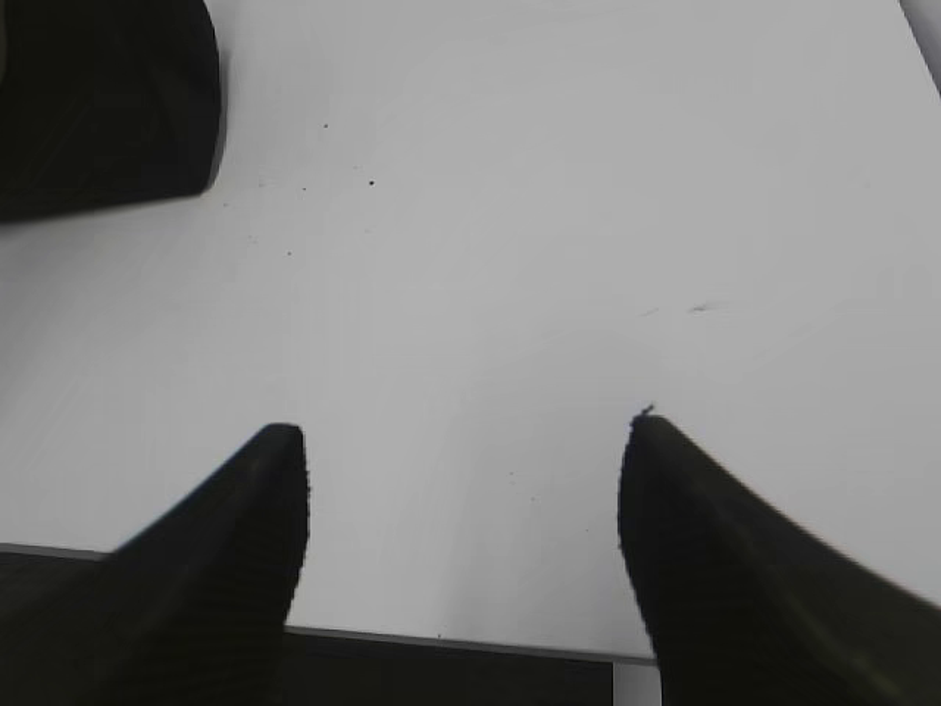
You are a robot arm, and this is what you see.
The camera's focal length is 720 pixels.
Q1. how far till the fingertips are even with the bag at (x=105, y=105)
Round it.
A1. 0.32 m

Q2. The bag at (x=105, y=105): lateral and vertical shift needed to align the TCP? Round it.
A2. left: 0.19 m; up: 0.02 m

